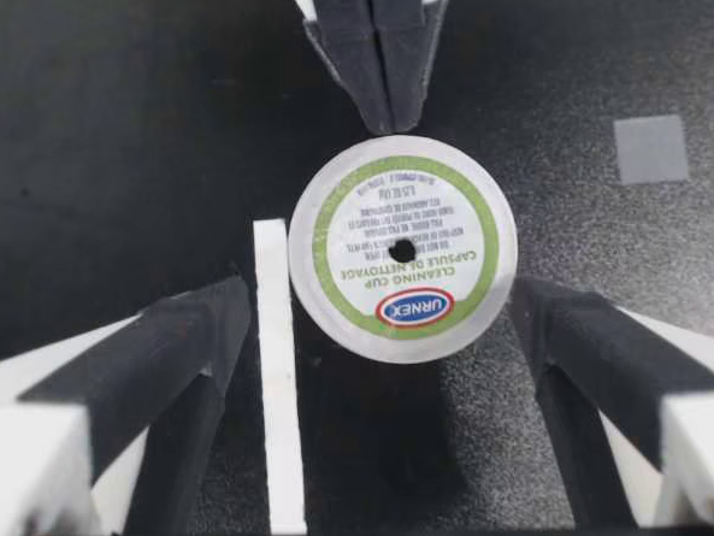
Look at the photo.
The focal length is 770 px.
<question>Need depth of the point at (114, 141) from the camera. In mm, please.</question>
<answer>214</answer>
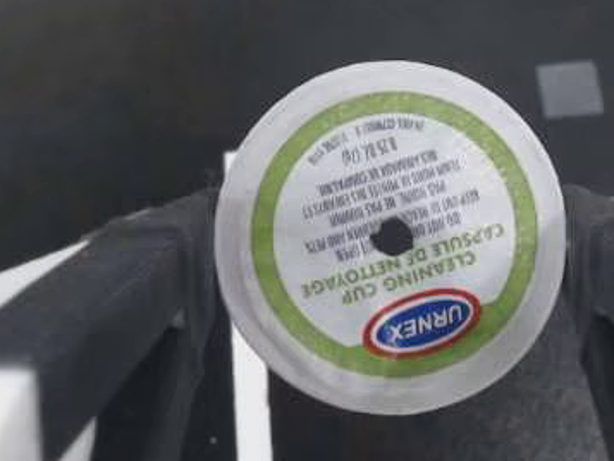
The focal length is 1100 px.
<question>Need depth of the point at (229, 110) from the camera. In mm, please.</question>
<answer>351</answer>
